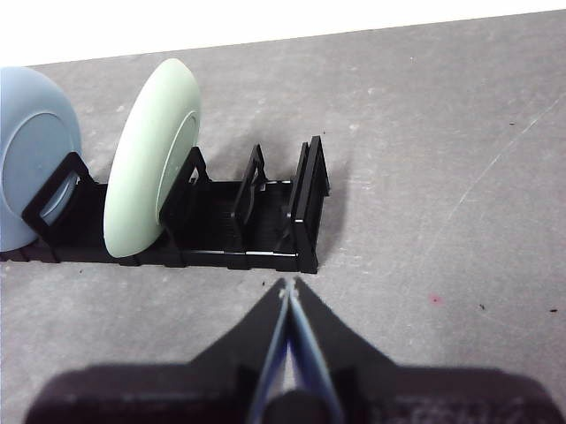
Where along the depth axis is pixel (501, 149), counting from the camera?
Its depth is about 17.6 inches.
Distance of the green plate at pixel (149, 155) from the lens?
About 12.2 inches.
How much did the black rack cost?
Can't tell from the photo.
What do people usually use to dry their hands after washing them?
A towel.
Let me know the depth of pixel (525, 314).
It's about 12.6 inches away.
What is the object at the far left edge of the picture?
It is a light blue plate standing on its edge.
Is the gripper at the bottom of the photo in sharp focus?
No, it looks blurry.
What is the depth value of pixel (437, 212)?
Estimated at 16.0 inches.
